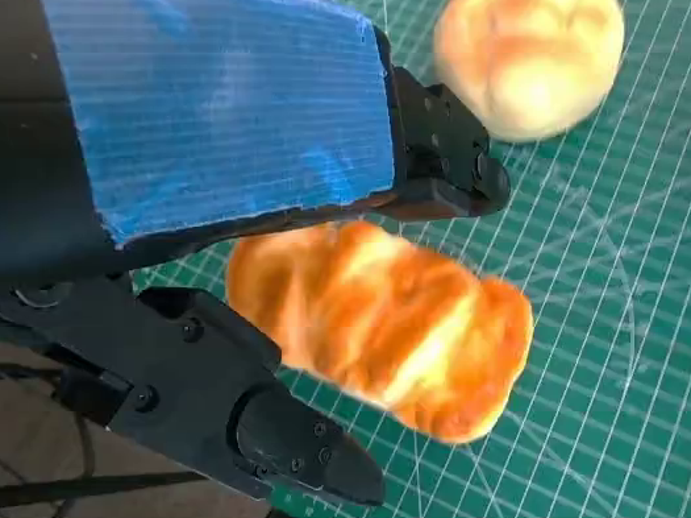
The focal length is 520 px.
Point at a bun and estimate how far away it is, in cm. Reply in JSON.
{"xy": [529, 46], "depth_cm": 19.6}
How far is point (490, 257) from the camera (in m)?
0.214
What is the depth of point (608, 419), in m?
0.185
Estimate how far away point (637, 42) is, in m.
0.240
